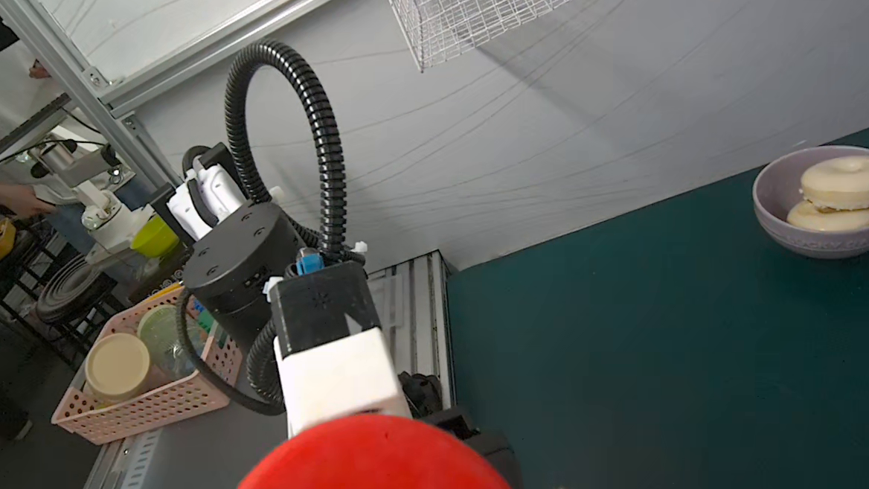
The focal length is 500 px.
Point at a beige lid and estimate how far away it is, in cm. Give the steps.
Position in the image: (115, 367)
Edges: (85, 367), (149, 367)
Span in the image = 149 - 85 = 64 px
Physical span ~ 8.8 cm
Distance = focal length * physical span / span in the image = 500 * 8.8 / 64 = 68.8 cm
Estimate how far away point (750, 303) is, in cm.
50.6
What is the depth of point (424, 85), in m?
0.628
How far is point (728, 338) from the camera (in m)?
0.492
